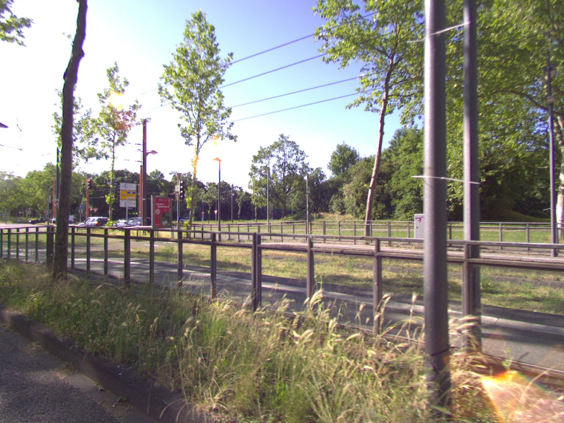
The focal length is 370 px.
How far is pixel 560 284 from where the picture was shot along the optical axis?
8209 millimetres

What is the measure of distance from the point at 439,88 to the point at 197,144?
72.1 ft

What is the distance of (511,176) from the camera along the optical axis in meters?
36.0

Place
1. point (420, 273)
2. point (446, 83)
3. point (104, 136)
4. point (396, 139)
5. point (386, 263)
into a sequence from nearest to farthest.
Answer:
point (446, 83), point (420, 273), point (386, 263), point (104, 136), point (396, 139)

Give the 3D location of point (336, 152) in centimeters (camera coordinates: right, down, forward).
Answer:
(906, -959, 6315)

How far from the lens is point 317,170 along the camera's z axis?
4861 cm

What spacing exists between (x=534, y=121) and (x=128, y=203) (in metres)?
45.4

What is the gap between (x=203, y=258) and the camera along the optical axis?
13.0 meters

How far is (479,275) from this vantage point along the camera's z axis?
9603 millimetres

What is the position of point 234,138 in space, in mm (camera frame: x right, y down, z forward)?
(-3208, -4736, 24424)

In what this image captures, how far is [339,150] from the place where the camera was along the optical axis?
62.4 m

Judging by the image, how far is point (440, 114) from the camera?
2283 mm

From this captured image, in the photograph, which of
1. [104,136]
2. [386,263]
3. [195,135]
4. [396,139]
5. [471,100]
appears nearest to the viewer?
[471,100]

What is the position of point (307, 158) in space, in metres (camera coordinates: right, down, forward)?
(3.46, -7.39, 53.37)

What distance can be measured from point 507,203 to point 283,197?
2415 cm

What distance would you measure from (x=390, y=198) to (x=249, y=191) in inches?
748

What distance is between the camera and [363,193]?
41048 mm

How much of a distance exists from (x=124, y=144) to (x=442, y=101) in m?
30.2

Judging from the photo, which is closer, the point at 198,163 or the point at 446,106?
the point at 446,106

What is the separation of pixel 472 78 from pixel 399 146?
50.1 meters

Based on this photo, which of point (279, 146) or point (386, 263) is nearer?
point (386, 263)

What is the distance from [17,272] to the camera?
24.2 feet
